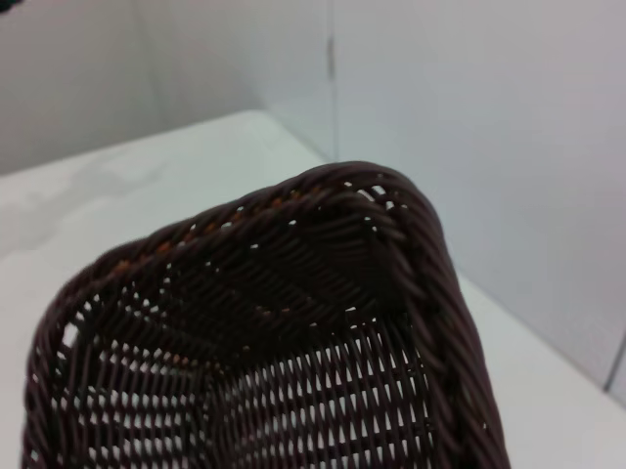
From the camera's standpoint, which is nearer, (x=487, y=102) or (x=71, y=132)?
(x=487, y=102)

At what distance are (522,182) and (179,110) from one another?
2.856 ft

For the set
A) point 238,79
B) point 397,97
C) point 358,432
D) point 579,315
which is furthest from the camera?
point 238,79

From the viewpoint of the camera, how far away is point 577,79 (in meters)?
0.37

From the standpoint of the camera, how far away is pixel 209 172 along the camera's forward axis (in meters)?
0.74

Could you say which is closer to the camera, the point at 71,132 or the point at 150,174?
the point at 150,174

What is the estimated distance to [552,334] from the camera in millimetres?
481

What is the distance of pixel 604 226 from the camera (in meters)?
0.39

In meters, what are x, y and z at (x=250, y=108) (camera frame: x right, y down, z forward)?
(-0.105, -0.194, 0.906)

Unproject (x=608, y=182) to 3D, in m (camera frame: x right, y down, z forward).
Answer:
(0.182, -0.034, 0.377)

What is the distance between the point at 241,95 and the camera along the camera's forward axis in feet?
3.03

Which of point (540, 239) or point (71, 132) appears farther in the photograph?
point (71, 132)

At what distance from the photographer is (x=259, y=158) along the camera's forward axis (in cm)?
76.4

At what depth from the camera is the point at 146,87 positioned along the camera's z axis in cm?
110.4

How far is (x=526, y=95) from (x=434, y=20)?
104mm

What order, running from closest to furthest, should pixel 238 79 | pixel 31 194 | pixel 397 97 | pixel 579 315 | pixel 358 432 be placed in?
pixel 358 432
pixel 579 315
pixel 397 97
pixel 31 194
pixel 238 79

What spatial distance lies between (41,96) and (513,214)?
82.9 centimetres

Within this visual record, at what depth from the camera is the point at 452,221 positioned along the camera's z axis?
1.786 feet

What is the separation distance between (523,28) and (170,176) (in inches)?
18.68

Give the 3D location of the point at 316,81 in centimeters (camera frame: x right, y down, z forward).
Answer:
(-0.4, -17.8, 68.4)

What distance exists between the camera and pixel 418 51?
1.634 feet

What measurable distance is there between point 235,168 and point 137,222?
5.72 inches

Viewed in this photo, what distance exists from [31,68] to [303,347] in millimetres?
806
